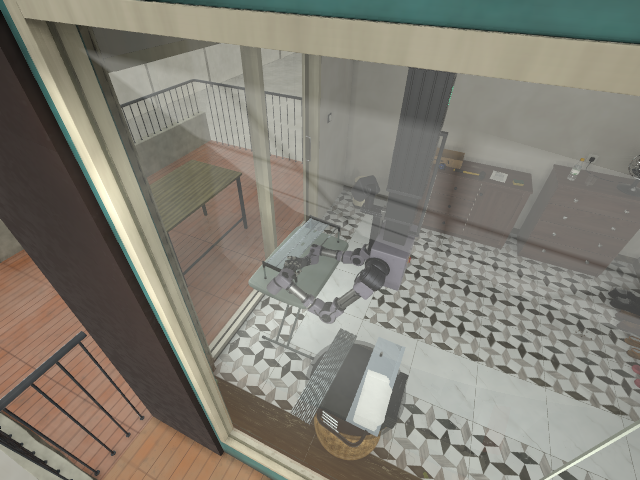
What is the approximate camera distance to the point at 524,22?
1.025 feet

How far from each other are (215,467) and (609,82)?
8.522 feet

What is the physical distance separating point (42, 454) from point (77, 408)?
0.302 meters

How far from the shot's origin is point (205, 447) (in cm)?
219.0

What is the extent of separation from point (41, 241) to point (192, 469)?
1759 mm

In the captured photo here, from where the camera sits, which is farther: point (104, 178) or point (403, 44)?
point (104, 178)

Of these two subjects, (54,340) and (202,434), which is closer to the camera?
(202,434)

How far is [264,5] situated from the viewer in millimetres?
401

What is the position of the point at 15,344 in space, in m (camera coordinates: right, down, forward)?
(-2.548, 0.875, 2.729)

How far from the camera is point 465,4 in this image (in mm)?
322

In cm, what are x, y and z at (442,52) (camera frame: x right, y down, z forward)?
(13.2, -20.1, 35.0)

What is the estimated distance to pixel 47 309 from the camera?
3.003 metres

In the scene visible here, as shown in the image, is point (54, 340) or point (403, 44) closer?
point (403, 44)

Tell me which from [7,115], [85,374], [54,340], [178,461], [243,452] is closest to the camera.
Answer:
[7,115]

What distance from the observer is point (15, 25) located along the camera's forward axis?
0.596 m

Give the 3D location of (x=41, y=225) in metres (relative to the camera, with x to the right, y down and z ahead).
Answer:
(-0.898, -0.047, 1.051)

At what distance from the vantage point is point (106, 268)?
1.039m

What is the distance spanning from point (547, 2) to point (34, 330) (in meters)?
3.830

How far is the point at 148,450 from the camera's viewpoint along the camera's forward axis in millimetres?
2169

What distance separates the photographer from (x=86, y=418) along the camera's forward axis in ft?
7.576

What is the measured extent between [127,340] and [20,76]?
112.5cm

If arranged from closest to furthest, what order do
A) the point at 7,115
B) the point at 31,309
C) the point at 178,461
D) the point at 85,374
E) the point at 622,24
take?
the point at 622,24 → the point at 7,115 → the point at 178,461 → the point at 85,374 → the point at 31,309

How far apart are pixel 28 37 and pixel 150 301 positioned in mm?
792
